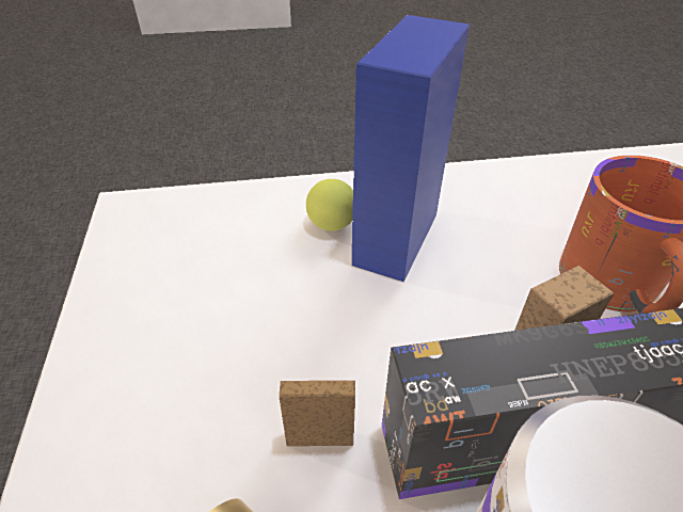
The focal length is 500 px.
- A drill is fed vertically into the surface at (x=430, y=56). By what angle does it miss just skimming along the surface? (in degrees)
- 90°
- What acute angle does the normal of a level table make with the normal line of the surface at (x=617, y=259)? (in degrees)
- 88°
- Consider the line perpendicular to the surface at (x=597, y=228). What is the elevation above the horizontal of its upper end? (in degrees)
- 1°
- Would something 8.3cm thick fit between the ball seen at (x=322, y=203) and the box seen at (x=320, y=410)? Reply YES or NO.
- YES
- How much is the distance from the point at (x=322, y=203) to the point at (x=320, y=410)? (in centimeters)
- 16.7cm
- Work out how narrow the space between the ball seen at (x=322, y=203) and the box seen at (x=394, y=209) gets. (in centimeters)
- 1.2cm
